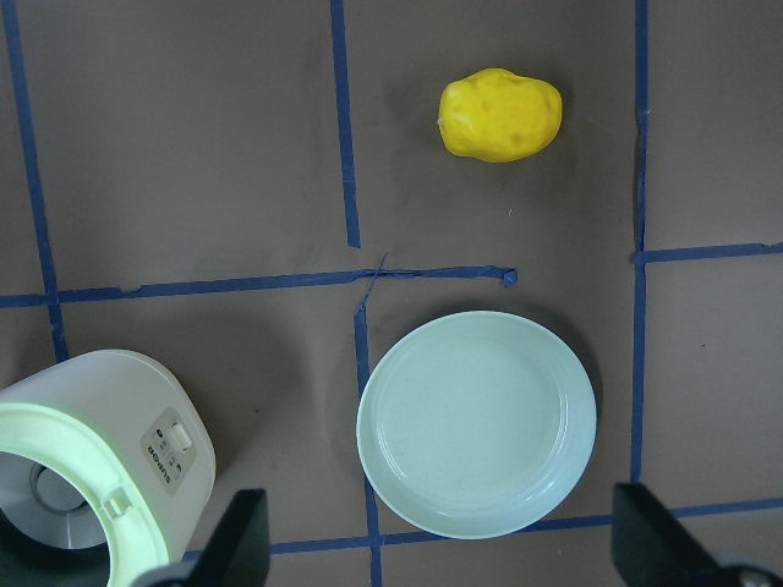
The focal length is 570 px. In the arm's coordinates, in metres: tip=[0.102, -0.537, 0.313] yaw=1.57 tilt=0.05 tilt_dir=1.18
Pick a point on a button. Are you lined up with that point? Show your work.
Button: at (180, 440)
Going straight down, the gripper lands at: (392, 321)
Offset right in the image: about -0.153 m
Offset up in the image: about -0.068 m
Image right, in the arm's axes = (cos(yaw), sin(yaw)) = (cos(1.57), sin(1.57)) = (0.001, 1.000)
Image up, in the arm's axes = (-sin(yaw), cos(yaw)) = (-1.000, 0.001)
Move = offset right * image right + offset up * image up = -0.153 * (0.001, 1.000) + (-0.068) * (-1.000, 0.001) = (0.068, -0.153) m
Goal = tip + move = (0.102, -0.537) + (0.068, -0.153) = (0.170, -0.690) m
Distance to move = sqrt(0.068^2 + (-0.153)^2) = 0.167 m
Lined up (within 0.02 m)? 0.167 >= 0.02, so no
